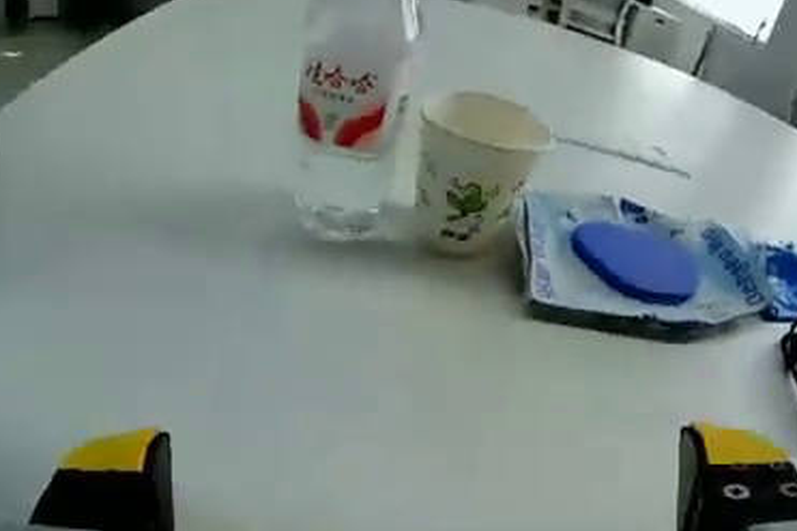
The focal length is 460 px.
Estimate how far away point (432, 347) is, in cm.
21.9
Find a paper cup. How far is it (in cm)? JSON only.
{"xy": [505, 149], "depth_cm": 21.4}
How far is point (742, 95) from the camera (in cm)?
119.9
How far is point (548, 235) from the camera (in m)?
0.289
